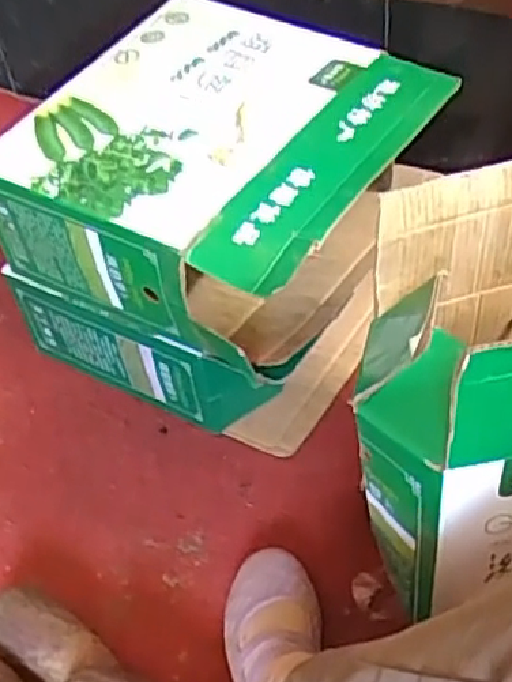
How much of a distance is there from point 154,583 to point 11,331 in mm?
392

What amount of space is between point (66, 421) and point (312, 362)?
0.284 m

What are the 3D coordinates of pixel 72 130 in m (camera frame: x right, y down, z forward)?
(-0.167, -0.190, 0.811)

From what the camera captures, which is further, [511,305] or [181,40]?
[181,40]

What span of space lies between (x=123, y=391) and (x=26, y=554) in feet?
0.707

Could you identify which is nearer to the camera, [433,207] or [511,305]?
[433,207]

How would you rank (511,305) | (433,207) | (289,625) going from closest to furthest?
1. (433,207)
2. (511,305)
3. (289,625)

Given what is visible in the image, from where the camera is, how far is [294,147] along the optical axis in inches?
30.16

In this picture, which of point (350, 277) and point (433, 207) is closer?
point (433, 207)

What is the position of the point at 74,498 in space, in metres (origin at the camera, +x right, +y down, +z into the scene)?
(-0.189, 0.166, 0.876)

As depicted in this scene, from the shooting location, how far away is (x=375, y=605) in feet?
2.506

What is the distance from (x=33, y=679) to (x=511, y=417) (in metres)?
0.494

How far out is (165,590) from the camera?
808 millimetres

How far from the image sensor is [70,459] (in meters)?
0.910

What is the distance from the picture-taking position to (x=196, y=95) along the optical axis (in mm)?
839

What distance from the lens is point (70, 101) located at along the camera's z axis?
83.5cm

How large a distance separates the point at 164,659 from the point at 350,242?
44.6 cm

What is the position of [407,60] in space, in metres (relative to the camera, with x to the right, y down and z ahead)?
(0.150, -0.272, 0.874)

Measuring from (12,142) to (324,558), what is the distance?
0.487m

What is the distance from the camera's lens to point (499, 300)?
0.551 m

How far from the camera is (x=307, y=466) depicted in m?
0.889

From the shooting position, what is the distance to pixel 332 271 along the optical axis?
2.823 feet

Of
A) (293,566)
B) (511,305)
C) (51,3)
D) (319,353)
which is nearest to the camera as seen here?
(511,305)
